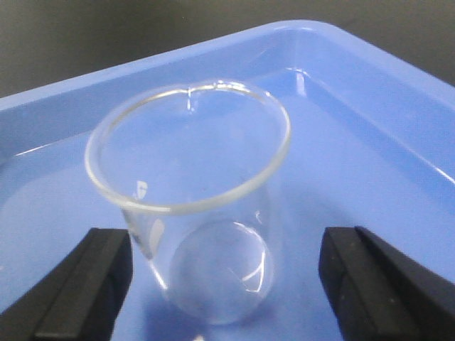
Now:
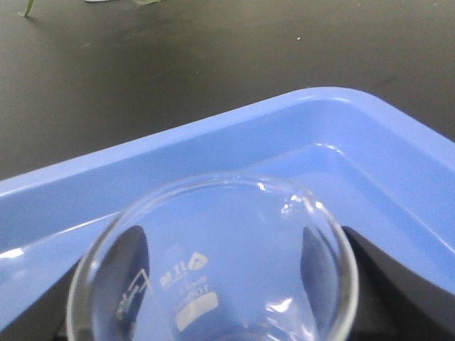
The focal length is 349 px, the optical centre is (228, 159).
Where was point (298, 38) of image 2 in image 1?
out of view
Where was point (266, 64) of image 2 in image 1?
[244, 13]
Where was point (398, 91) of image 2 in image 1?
[358, 33]
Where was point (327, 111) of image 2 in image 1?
[295, 39]
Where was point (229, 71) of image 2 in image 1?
[210, 18]
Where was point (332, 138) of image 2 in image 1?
[299, 63]
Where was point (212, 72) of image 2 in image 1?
[194, 19]
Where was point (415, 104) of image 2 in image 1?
[371, 43]
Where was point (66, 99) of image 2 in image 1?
[58, 42]
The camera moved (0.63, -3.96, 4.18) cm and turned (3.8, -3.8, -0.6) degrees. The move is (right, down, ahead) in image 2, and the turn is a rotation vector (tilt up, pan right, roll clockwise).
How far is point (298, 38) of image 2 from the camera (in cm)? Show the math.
Same point in image 1: out of view, so can't triangulate
Depth by eye ≈ 39.8 cm
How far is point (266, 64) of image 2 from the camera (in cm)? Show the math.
Same point in image 1: (244, 13)
Lens distortion: small
Corrected for the turn = (244, 13) rotated by (-3.8, 3.8, 0.6) degrees = (268, 39)
Disparity in y = 39 - 64 = -25 px
Pixels from centre = 39 - 159 = -120 px
Depth = (focal length * move down - pixels from centre * move ahead) / disparity = (349 * (-3.96) - (-120) * 4.18) / (-25) = (-1382.04 - (-501.6)) / (-25) = -880.44 / (-25) = 35.2 cm
